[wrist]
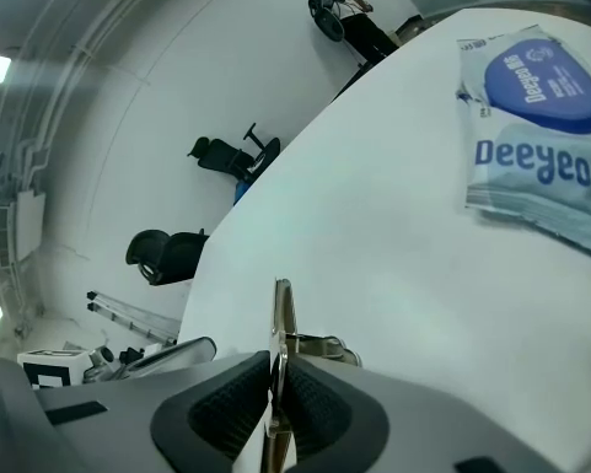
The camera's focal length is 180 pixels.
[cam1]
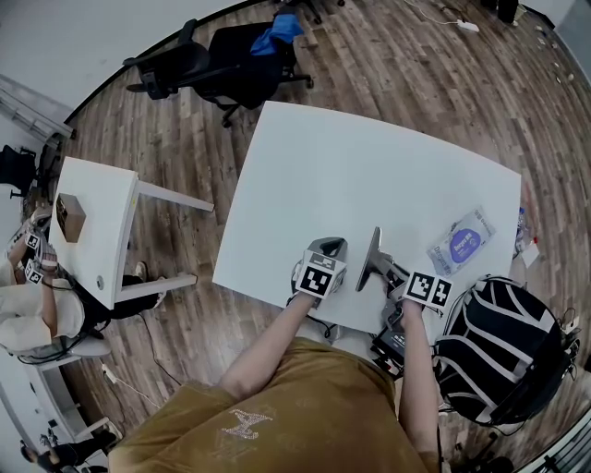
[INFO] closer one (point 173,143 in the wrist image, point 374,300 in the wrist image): Point 374,300 in the wrist image
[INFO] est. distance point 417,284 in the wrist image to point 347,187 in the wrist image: 12cm
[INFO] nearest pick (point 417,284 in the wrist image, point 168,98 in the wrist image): Point 417,284 in the wrist image
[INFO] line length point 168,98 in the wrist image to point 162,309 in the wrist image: 309cm
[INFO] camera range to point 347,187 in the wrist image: 19cm
